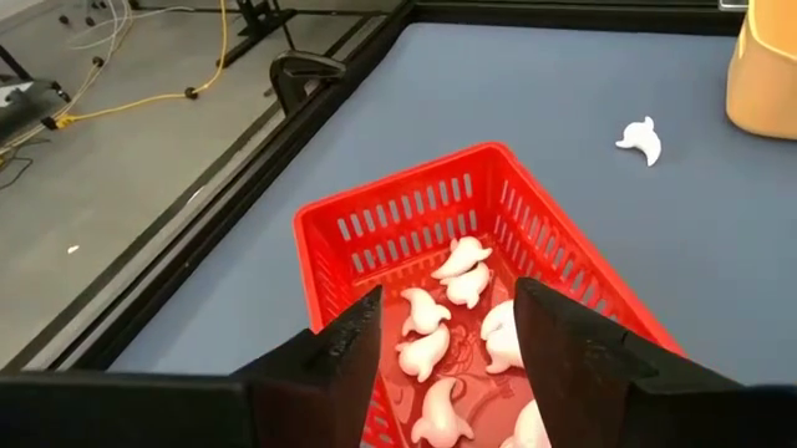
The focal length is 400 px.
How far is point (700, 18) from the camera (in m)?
0.334
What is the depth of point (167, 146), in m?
1.883
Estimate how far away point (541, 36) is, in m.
0.377
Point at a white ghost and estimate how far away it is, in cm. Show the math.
Pixel: (468, 254)
Endpoints: (432, 272), (479, 242)
Size in pixels = √((479 − 432)² + (272 − 242)²) = 56 px
True size ≈ 3.1 cm
Distance from the camera = focal length × true size / size in pixels = 400 × 3.1 / 56 = 22.1 cm
